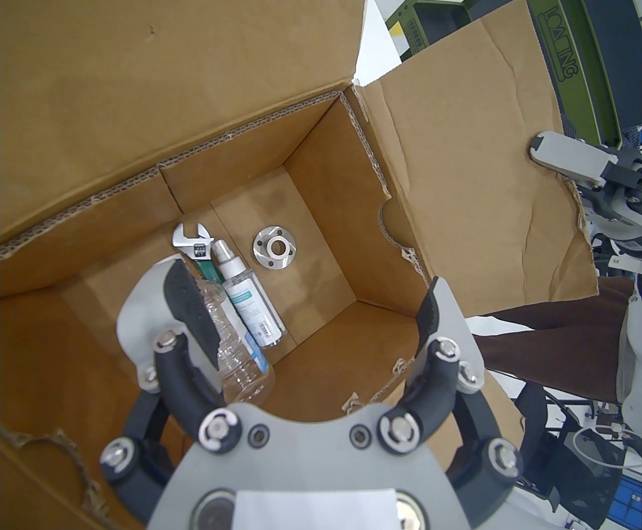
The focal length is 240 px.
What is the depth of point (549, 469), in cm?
116.3
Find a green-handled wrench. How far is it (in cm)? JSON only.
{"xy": [193, 243], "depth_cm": 26.1}
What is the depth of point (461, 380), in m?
0.07
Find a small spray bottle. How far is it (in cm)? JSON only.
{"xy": [248, 301], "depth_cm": 26.6}
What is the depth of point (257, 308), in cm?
26.9
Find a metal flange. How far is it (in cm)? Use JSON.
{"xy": [273, 247], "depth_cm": 30.1}
